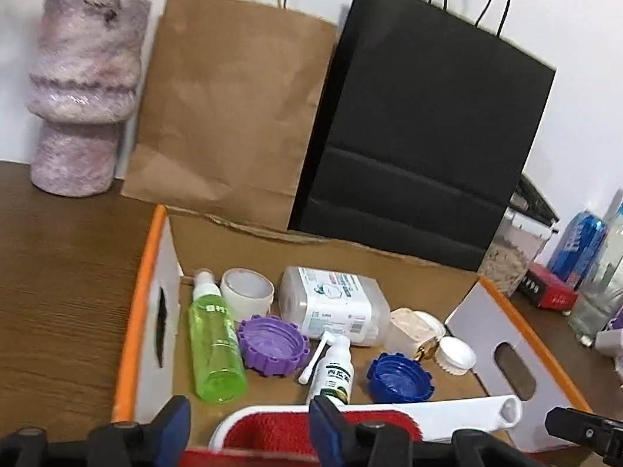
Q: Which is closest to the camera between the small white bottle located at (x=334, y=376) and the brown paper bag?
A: the small white bottle
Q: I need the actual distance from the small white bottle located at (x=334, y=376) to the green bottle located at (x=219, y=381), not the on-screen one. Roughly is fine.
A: 80 mm
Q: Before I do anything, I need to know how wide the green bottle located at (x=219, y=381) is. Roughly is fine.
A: 32 mm
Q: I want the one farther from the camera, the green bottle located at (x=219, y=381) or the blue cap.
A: the blue cap
